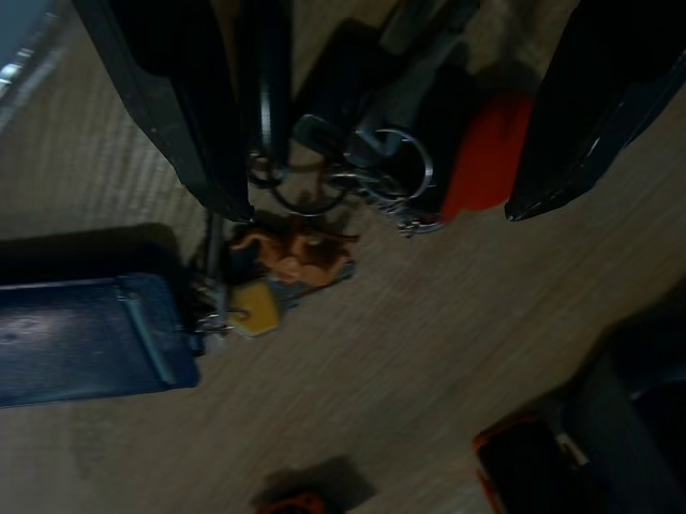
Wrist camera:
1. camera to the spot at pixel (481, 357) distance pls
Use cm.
26.0
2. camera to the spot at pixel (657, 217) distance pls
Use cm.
20.8
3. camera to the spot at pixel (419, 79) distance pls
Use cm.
12.5
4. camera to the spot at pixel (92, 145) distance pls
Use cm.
12.9
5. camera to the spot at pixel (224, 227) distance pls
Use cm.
15.6
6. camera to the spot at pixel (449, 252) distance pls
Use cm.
19.2
